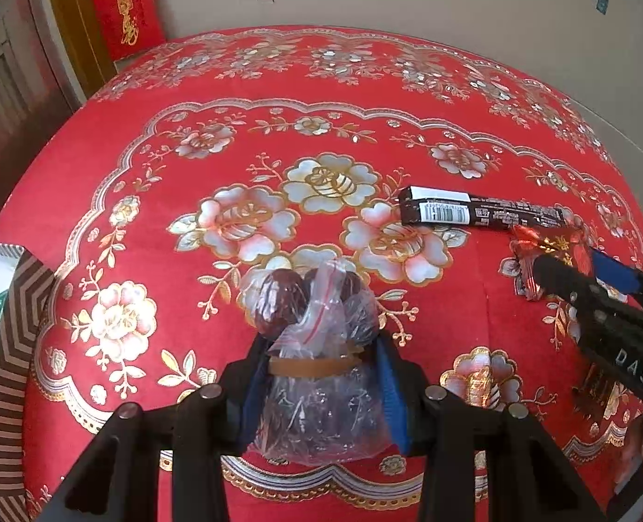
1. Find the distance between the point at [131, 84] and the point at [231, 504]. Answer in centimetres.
46.9 centimeters
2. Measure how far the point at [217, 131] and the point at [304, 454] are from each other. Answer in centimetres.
22.7 centimeters
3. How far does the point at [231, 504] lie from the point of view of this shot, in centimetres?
8.9 centimeters
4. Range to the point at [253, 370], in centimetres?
8.8 centimeters
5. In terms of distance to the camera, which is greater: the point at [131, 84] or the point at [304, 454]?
the point at [131, 84]
